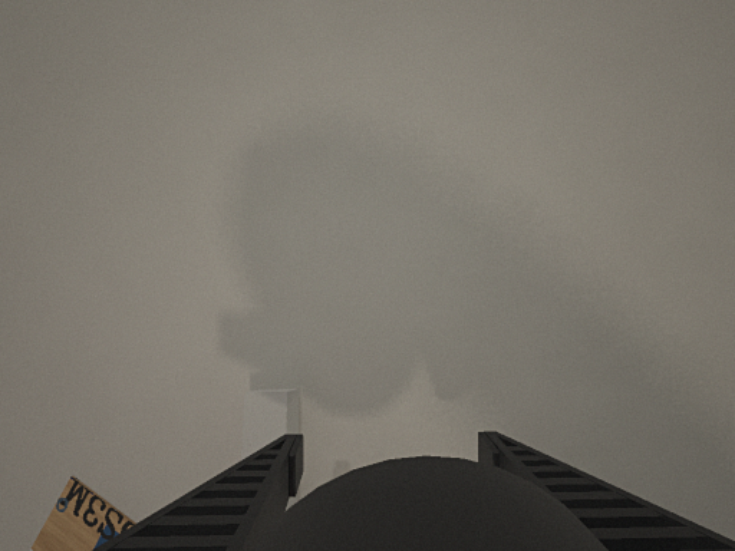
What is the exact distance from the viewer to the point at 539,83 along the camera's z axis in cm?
20.4

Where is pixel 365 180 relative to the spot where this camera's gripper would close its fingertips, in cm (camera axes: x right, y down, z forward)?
(-1.0, -12.2, 7.9)

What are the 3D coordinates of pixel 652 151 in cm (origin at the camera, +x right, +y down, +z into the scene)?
(15.0, -6.6, 18.4)

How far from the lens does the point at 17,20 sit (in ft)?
0.97

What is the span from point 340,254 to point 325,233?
1.7 cm

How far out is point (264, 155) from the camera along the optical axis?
22.3cm

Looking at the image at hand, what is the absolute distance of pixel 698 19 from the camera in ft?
0.65

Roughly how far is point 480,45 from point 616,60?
7.7 centimetres

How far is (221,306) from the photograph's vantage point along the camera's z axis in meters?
0.20

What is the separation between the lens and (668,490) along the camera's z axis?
0.15 m

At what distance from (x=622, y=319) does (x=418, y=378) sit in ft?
0.33

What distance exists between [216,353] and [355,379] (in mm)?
81

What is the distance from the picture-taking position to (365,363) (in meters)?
0.18

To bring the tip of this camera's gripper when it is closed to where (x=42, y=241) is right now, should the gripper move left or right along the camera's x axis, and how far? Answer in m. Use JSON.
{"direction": "left", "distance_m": 0.228}

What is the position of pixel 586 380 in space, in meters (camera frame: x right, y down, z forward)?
(0.103, 0.050, 0.164)

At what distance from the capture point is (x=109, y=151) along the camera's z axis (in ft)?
0.80

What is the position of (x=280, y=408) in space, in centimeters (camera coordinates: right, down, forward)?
(-4.2, 6.4, 16.7)

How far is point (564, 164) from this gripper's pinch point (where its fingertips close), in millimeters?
171

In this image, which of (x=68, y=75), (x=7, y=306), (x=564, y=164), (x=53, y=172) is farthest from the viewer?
(x=68, y=75)

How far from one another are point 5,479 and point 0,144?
0.776ft

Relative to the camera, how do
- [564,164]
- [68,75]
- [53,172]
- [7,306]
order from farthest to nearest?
[68,75], [53,172], [7,306], [564,164]

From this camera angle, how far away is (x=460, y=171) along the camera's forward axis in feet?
0.65

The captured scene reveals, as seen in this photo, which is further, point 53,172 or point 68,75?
point 68,75

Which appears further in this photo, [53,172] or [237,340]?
[53,172]

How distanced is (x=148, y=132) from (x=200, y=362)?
6.54 inches

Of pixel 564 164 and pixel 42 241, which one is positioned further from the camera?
pixel 42 241
